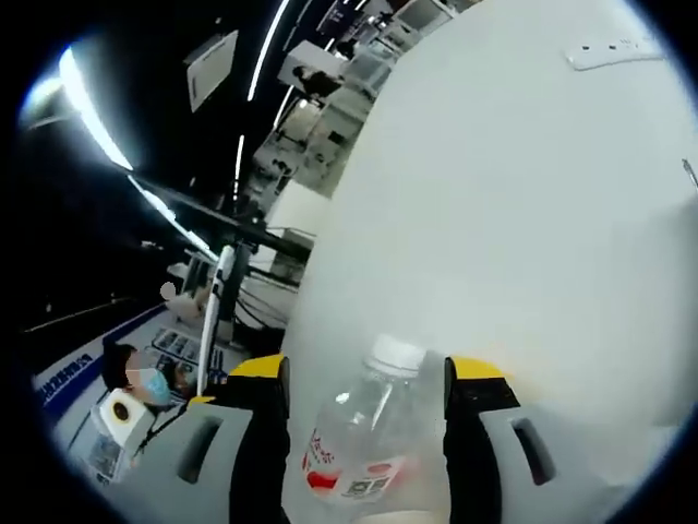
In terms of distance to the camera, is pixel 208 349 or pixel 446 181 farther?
pixel 208 349

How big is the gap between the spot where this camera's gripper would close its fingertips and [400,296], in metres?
0.06

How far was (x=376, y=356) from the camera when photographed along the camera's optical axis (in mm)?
114

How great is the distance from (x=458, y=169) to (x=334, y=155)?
4681mm

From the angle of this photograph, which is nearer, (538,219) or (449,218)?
(538,219)

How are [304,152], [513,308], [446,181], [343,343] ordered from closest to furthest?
[513,308] → [446,181] → [343,343] → [304,152]

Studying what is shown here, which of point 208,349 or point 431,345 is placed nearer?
point 431,345

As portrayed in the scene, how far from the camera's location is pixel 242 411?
5.6 cm

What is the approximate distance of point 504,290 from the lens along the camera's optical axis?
109 millimetres

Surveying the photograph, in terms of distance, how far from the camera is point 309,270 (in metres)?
0.41

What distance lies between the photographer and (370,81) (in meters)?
2.09

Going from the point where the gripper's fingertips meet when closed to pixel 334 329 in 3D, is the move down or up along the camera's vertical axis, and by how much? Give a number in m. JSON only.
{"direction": "down", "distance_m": 0.029}

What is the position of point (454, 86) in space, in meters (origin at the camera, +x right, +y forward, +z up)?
(0.123, 0.230, 0.225)

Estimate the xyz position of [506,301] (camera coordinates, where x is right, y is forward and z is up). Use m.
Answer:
(0.078, 0.106, -0.025)

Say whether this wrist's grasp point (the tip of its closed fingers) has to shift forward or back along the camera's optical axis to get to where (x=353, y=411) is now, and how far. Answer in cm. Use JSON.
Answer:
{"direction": "back", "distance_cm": 2.3}

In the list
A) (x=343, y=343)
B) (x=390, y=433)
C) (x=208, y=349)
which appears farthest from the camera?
(x=208, y=349)

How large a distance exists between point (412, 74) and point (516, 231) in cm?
47.3

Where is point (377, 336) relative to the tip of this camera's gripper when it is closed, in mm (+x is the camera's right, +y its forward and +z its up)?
(2, 58, -13)

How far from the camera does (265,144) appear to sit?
4.14 metres

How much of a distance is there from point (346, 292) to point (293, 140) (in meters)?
4.84

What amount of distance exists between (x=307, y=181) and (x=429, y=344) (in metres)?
4.59

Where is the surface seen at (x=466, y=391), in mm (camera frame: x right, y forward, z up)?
(39, 69, -51)

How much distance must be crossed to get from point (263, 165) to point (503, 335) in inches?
197.39

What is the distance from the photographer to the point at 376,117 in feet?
1.49

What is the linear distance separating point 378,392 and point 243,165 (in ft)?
16.57

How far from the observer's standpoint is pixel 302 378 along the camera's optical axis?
0.27 meters

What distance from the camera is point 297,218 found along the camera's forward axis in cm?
169.6
